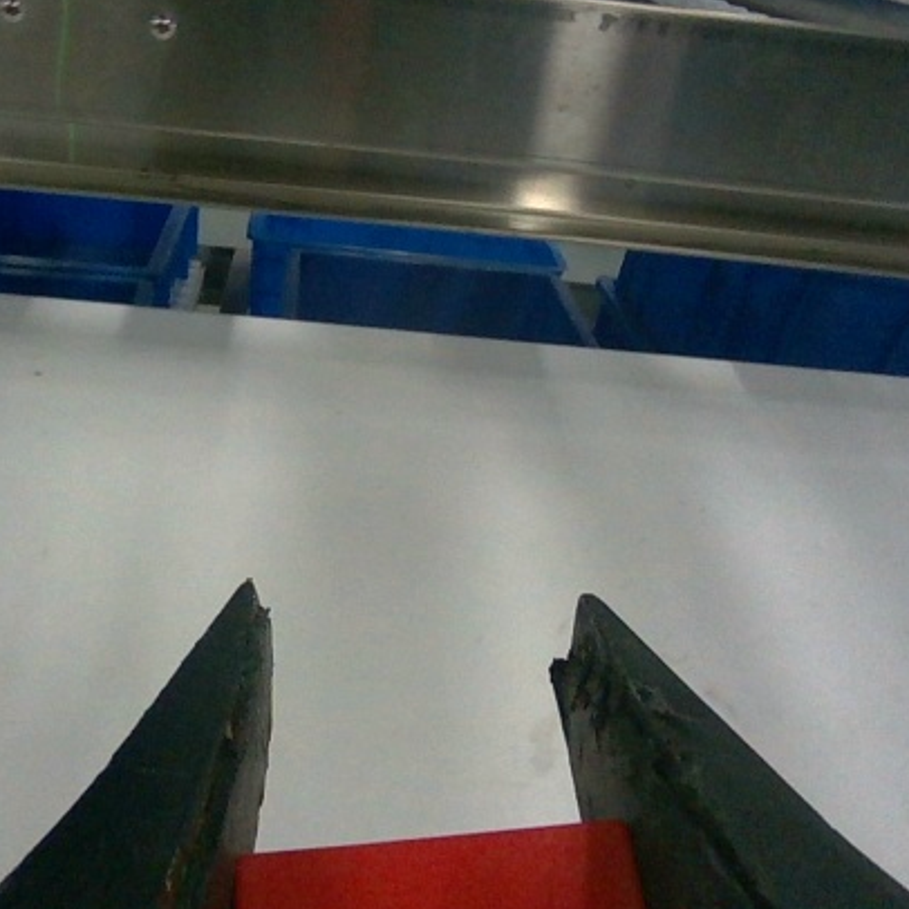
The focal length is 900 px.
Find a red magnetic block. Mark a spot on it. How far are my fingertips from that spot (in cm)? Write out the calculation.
Where the fingertips would meet: pixel (418, 626), depth: about 10.1 cm
Red magnetic block: pixel (536, 881), depth: about 7.4 cm
Ahead = object depth - fingertip depth = 7.4 - 10.1 = -2.7 cm
Right of the fingertips: about 0.7 cm
Down from the fingertips: about 1.5 cm
Total distance = sqrt(ahead^2 + right^2 + down^2) = sqrt((-2.7)^2 + 0.7^2 + 1.5^2) = 3.2 cm
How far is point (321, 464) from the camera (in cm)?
39.8
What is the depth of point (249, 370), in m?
0.441
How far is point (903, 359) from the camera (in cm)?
78.3
